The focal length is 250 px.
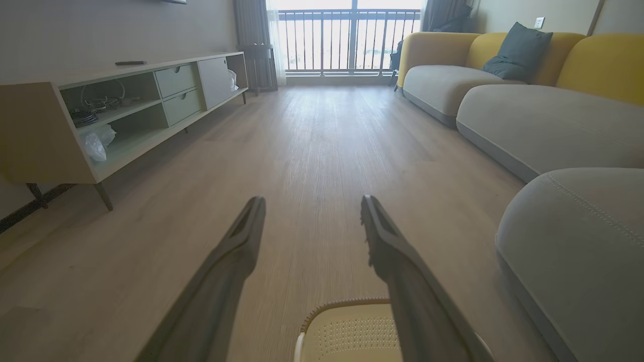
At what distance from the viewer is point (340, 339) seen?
0.49 meters

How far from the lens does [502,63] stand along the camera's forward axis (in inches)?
65.04

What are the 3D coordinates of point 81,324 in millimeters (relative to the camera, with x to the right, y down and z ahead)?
(-590, 373, 571)

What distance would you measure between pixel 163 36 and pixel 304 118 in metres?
1.12

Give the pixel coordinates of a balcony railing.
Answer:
[347, 39]

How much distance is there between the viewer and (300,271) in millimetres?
705

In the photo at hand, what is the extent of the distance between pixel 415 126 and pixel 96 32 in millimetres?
1960

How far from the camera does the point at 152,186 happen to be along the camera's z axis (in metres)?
1.12

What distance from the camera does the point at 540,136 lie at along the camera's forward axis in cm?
94.6

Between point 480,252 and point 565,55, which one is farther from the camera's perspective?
point 565,55

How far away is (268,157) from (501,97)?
1235 mm

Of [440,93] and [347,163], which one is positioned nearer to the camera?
[347,163]

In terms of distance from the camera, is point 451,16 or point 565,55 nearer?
point 565,55

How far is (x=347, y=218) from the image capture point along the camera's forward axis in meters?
0.91

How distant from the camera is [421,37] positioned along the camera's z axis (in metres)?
2.37

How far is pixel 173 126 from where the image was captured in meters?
1.29

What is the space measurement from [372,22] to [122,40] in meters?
2.73

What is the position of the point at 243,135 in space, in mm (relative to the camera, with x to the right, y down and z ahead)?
(-520, -259, 1676)
